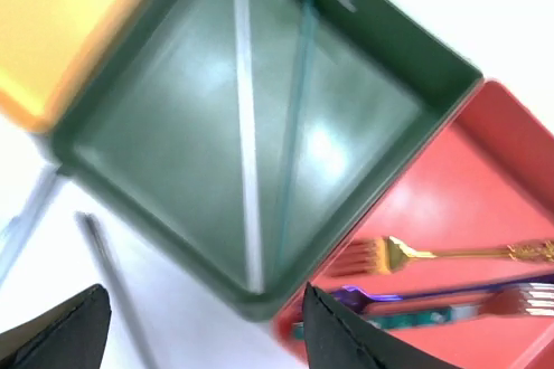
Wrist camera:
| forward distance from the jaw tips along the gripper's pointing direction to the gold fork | 11.4 centimeters |
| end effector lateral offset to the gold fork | 12.2 centimeters to the right |
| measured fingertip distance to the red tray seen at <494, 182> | 26.5 centimeters |
